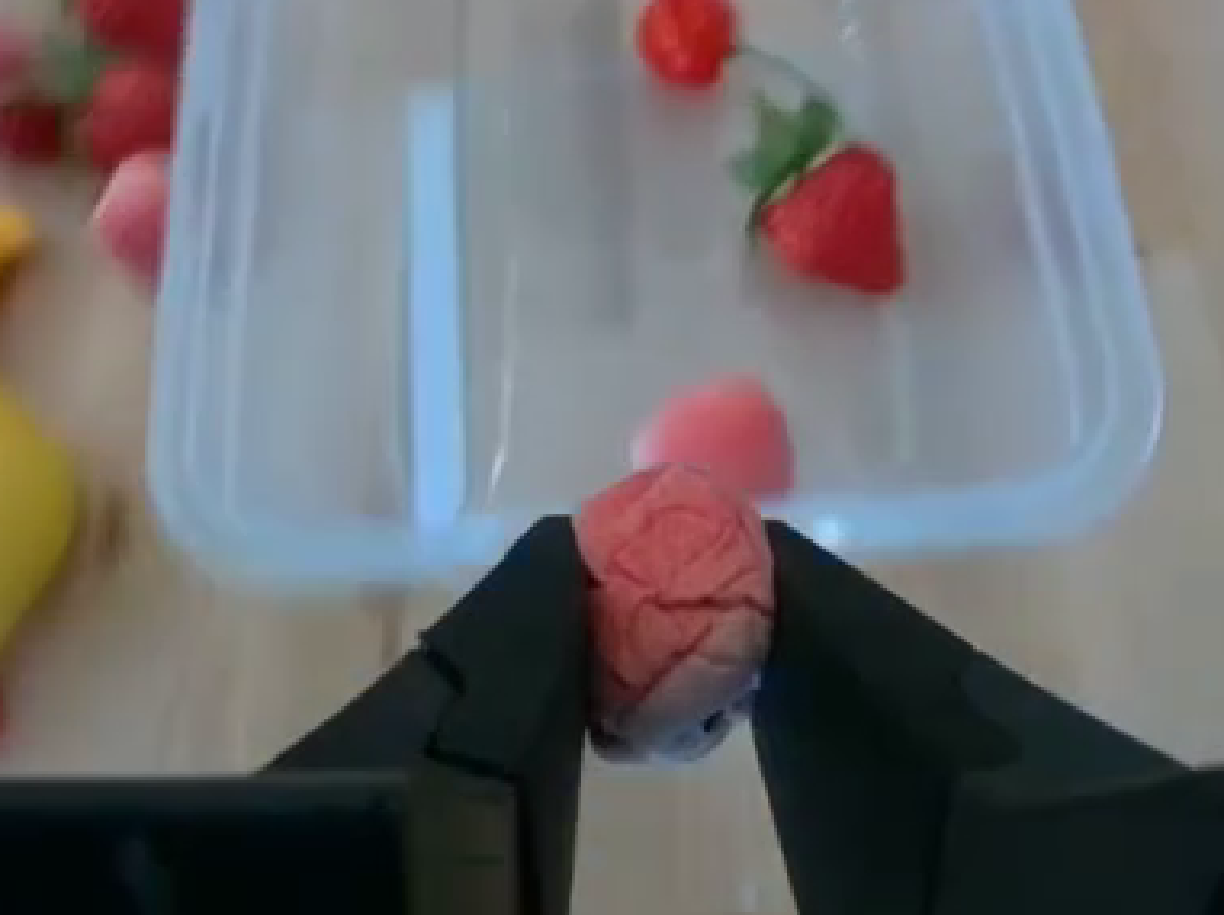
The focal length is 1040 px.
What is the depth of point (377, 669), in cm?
23.1
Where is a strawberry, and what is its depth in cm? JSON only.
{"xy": [840, 213], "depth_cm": 22.5}
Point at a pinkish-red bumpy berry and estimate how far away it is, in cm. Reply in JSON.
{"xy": [673, 608], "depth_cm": 9.1}
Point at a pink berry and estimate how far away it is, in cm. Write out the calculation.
Position in the image: (721, 431)
Edge pixels: (657, 411), (793, 451)
Span in the image = sqrt((793 - 657)**2 + (451 - 411)**2) = 142 px
Physical span ~ 2.9 cm
Distance from the camera = focal length * physical span / span in the image = 1040 * 2.9 / 142 = 21.2 cm
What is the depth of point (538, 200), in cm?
26.6
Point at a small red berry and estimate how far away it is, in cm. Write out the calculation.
Position in the image: (682, 33)
Edge pixels: (637, 38), (734, 38)
Span in the image = 734 - 637 = 97 px
Physical span ~ 2.4 cm
Distance from the camera = focal length * physical span / span in the image = 1040 * 2.4 / 97 = 25.7 cm
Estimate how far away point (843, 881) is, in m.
0.077
